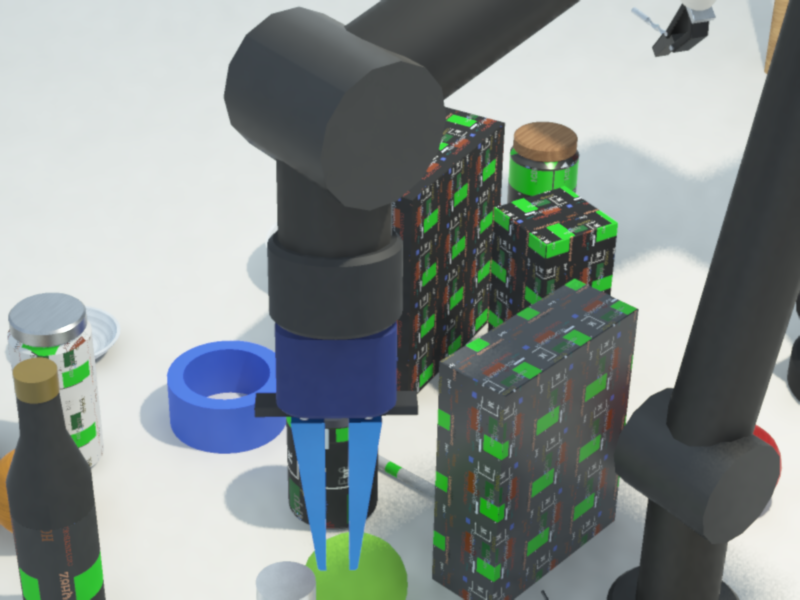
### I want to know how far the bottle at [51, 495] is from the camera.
3.7 feet

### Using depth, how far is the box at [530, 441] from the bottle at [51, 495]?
1.1 feet

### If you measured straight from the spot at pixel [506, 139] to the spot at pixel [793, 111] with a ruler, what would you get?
3.0 feet

